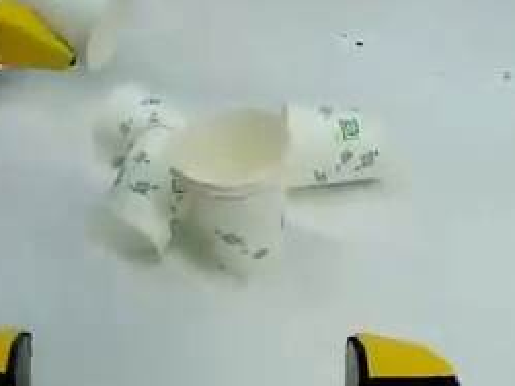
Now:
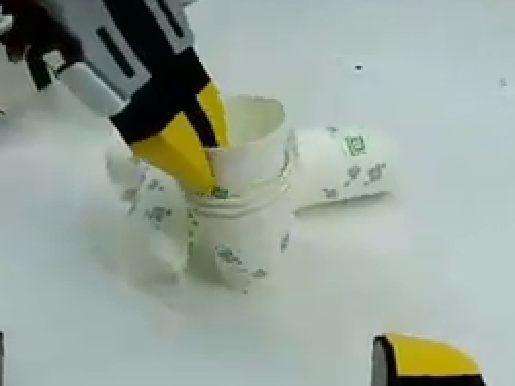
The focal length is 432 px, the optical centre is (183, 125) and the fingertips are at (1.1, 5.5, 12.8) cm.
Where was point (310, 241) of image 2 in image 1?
[298, 223]
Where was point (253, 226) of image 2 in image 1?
[241, 211]
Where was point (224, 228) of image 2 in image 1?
[212, 209]
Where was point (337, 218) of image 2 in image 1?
[326, 202]
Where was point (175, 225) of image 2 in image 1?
[159, 200]
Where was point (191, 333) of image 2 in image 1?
[175, 311]
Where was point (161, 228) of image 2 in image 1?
[145, 202]
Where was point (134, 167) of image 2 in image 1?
[122, 136]
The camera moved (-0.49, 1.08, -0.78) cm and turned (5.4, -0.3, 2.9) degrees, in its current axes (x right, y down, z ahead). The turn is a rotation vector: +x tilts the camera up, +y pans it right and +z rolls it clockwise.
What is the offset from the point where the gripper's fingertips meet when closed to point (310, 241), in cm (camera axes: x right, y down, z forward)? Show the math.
In image 1: (298, 223)
Lens distortion: too large to triangulate
Estimated depth ≈ 32.1 cm
Right of the camera ≈ 10.0 cm
Down from the camera ≈ 9.1 cm
From the fingertips = (right, down, depth) - fingertips = (10.0, 9.1, 32.1) - (1.1, 5.5, 12.8) = (8.9, 3.6, 19.3) cm
Would closing now pinch that exact spot? no
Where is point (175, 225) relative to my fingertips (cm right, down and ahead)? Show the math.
In image 1: (159, 200)
Lens distortion: small
Corrected for the turn = (159, 200) rotated by (-5.4, 0.3, -2.9) degrees = (166, 244)
Parallax in y = 244 - 225 = 19 px
Pixels from centre = 244 - 125 = 119 px
Depth = (focal length · move down - pixels from centre · move ahead) / parallax = (432 · 1.08 - 119 · (-0.78)) / 19 = (466.56 - (-92.82)) / 19 = 559.38 / 19 = 29.4 cm
Right of the camera ≈ -0.6 cm
Down from the camera ≈ 7.0 cm
From the fingertips = (right, down, depth) - fingertips = (-0.6, 7.0, 29.4) - (1.1, 5.5, 12.8) = (-1.7, 1.5, 16.6) cm
Would closing now pinch that exact spot? no
